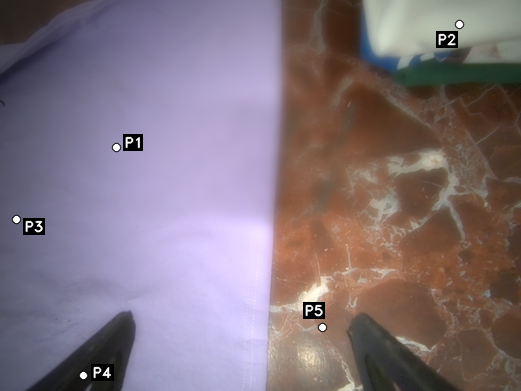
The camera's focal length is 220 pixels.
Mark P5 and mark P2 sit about 217mm from each other.
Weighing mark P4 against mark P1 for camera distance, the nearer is mark P4.
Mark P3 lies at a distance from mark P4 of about 247mm.
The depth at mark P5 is 201mm.
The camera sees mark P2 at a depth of 135mm.
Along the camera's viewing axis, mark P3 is 203mm out.
